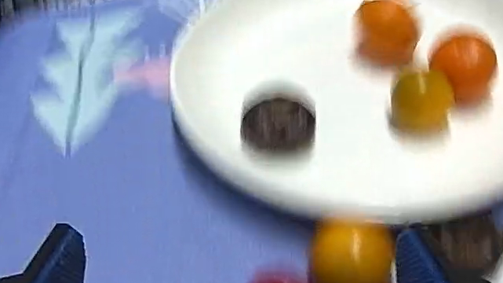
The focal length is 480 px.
- Check this for me: is the dark brown fruit located at x=279, y=125 narrower than 5cm? Write 1 for yes and 0 for no.
- 1
- With the yellow fruit located at x=420, y=99 as the reference, is the dark brown fruit located at x=279, y=125 to its left or right in the image?
- left
- In terms of the image's left and right, which way does the white plate located at x=309, y=172 go to reach the yellow fruit located at x=420, y=99?
- right
